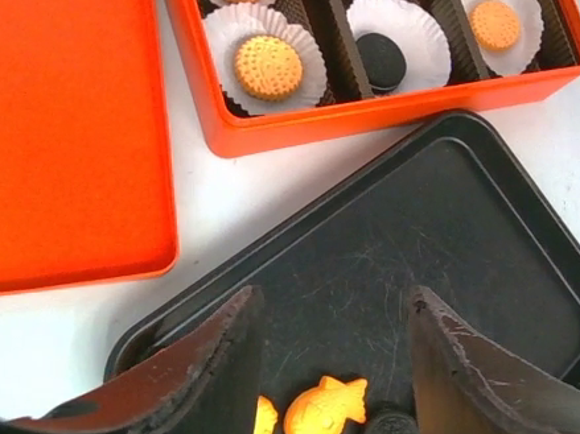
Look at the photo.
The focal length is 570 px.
> With pixel x increasing to the right, is the tray @ x=441, y=222's x-coordinate minus the image centre's x negative or positive? Answer in JSON.
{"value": "positive"}
> Which vertical line of a 3x3 composition grid lies closer to the tray @ x=441, y=222: left or right? Answer in JSON.
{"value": "right"}
